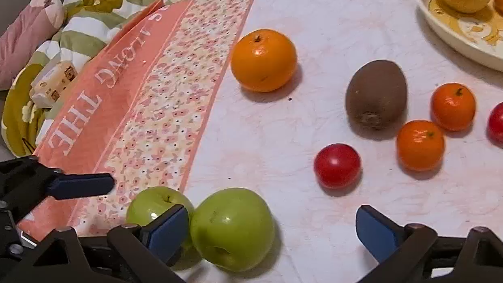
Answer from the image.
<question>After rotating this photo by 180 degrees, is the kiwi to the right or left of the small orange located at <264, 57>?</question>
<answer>left</answer>
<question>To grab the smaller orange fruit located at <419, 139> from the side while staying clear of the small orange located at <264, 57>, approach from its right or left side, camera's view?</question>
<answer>right</answer>
